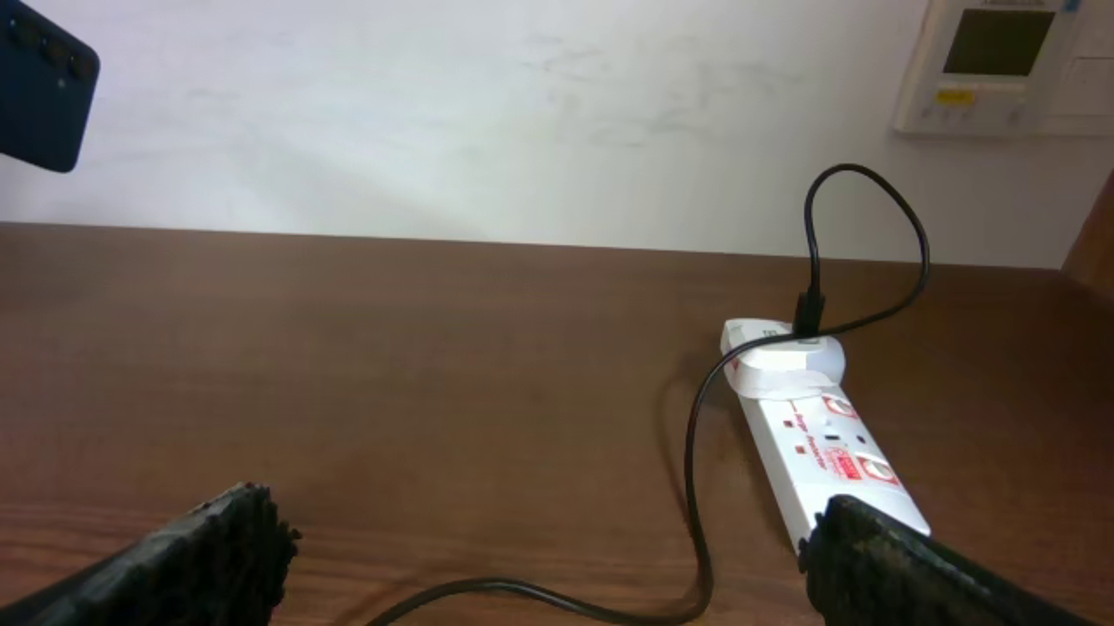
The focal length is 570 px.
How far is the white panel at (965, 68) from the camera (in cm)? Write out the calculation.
Physical size ≈ 14.2 cm
Edges: (909, 68), (1062, 68)
Apparent size = 1062 - 909 = 153 px
Depth = focal length * physical size / apparent size = 570 * 14.2 / 153 = 52.9 cm
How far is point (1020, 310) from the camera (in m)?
0.54
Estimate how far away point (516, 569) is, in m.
0.28
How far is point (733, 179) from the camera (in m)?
0.59
